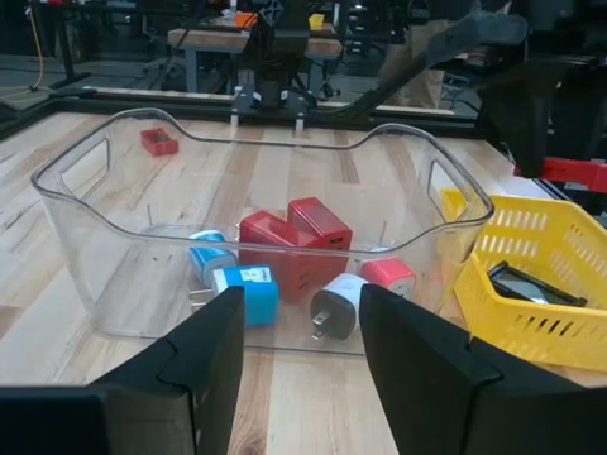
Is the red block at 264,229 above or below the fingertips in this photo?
Above.
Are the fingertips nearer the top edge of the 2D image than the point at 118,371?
Yes.
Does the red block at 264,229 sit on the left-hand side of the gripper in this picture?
Yes.
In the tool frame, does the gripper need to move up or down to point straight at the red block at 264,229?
Down.
